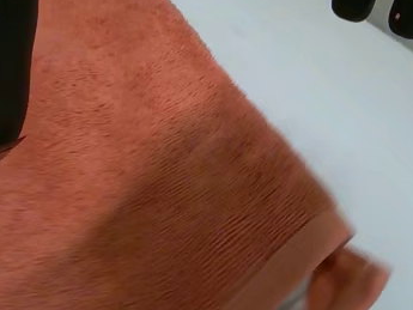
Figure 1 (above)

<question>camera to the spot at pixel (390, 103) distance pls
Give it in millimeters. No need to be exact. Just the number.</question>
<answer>457</answer>
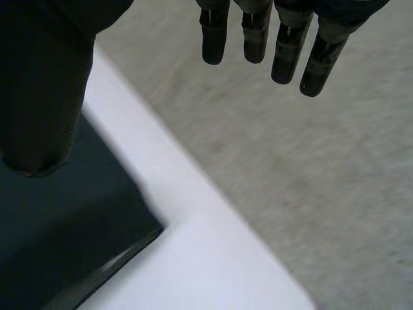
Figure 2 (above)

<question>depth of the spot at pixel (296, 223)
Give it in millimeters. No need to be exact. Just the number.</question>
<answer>577</answer>
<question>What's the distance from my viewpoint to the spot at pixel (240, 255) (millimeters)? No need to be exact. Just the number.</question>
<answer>500</answer>
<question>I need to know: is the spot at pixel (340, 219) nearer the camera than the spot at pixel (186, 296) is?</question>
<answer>no</answer>
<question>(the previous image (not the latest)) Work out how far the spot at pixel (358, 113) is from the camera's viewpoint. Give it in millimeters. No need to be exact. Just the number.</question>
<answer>414</answer>
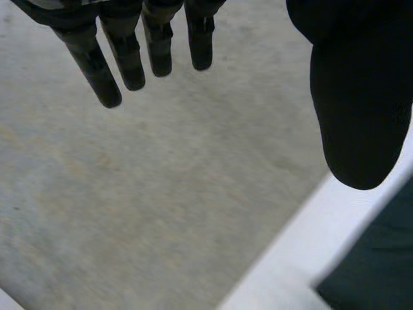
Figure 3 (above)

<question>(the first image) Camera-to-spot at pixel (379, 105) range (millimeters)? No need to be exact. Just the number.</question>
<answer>442</answer>
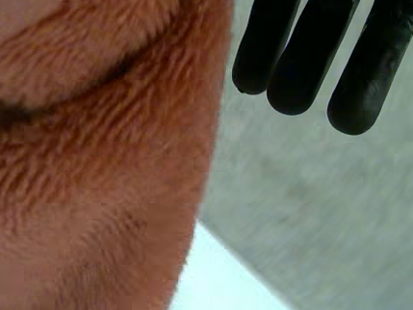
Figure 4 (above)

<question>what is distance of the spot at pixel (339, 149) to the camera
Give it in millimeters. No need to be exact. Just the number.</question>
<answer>606</answer>
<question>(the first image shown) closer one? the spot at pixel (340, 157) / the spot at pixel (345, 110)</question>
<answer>spot at pixel (340, 157)</answer>
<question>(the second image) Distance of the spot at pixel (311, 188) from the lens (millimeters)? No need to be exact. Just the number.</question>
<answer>552</answer>
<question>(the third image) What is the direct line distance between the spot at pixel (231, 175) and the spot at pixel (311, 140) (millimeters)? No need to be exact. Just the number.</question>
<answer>219</answer>
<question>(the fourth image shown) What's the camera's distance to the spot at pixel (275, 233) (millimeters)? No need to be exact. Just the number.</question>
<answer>660</answer>
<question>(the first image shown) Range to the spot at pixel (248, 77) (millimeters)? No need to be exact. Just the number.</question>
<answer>376</answer>
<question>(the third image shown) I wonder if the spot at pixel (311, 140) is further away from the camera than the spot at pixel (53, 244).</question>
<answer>yes</answer>
